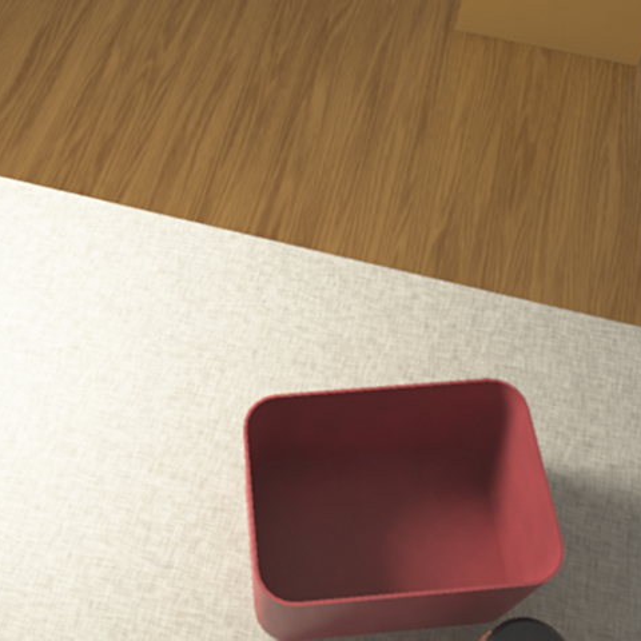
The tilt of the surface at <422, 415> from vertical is 0°.
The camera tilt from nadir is 29°.
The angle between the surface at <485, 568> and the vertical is 90°.
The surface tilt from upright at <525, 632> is 90°.
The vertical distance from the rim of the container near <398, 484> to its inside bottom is 14 centimeters.
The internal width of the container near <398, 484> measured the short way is 16 centimeters.
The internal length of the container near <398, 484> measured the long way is 22 centimeters.
